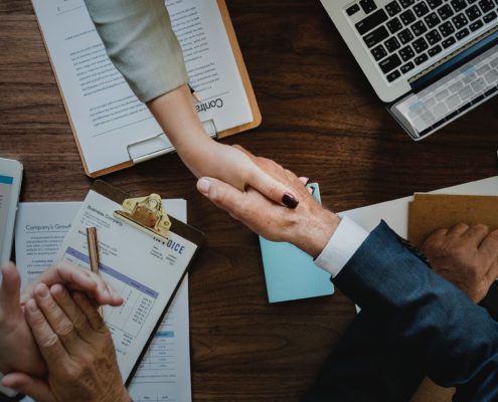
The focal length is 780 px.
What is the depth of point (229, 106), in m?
0.956
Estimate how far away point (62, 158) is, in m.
0.971
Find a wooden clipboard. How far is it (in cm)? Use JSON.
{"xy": [176, 230], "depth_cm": 97.0}
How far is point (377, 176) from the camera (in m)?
0.965
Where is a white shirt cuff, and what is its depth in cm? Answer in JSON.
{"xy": [341, 246], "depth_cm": 84.5}
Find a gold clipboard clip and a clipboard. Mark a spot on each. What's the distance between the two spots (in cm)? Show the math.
Gold clipboard clip: pixel (146, 215), depth ≈ 96.4 cm
Clipboard: pixel (130, 273), depth ≈ 97.5 cm
Difference across the image ≈ 7.6 cm
Depth difference = 97.5 - 96.4 = 1.1 cm
Distance = sqrt(difference across the image^2 + depth difference^2) = sqrt(7.6^2 + 1.1^2) = 7.7 cm
